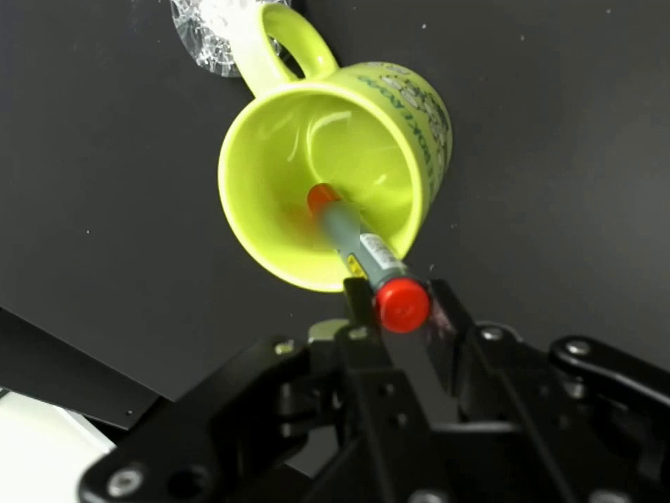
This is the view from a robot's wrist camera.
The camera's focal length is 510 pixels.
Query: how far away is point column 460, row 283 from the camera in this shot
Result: 30.7 centimetres
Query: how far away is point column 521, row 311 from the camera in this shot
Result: 30.2 centimetres
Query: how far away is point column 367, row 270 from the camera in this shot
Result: 17.9 centimetres
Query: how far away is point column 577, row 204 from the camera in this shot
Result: 26.7 centimetres
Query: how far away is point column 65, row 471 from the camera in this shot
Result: 86.3 centimetres
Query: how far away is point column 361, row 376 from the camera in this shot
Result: 10.2 centimetres
